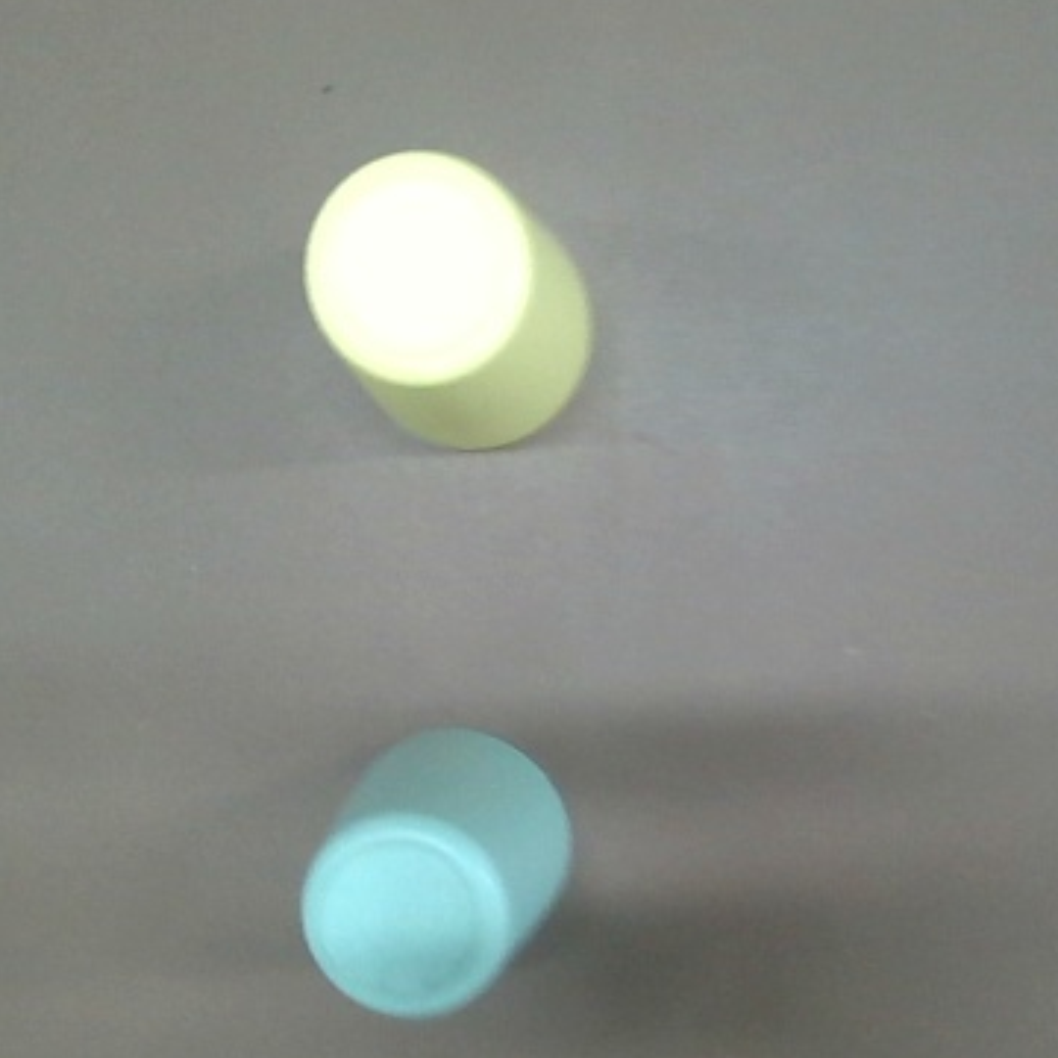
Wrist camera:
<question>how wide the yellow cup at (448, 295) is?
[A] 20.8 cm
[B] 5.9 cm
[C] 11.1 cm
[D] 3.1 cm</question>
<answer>[B] 5.9 cm</answer>
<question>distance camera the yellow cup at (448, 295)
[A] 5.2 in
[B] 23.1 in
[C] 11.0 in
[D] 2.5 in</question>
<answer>[C] 11.0 in</answer>
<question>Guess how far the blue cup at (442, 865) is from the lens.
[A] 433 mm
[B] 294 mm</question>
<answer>[B] 294 mm</answer>
